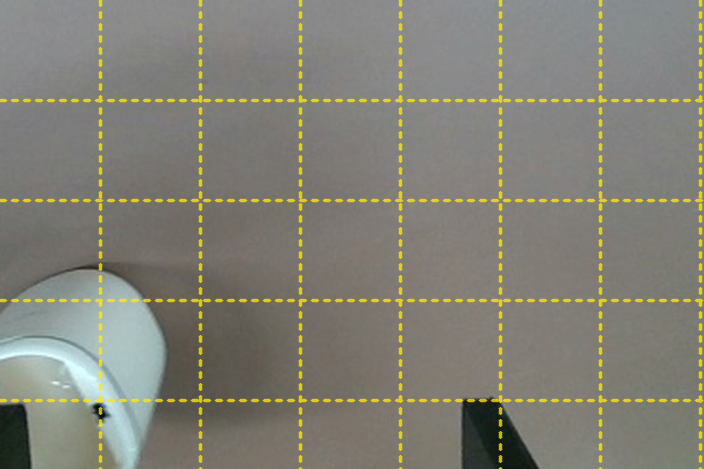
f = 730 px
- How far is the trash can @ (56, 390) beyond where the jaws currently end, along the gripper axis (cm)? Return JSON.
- {"result_cm": 32.8}
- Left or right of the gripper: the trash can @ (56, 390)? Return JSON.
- {"result": "left"}
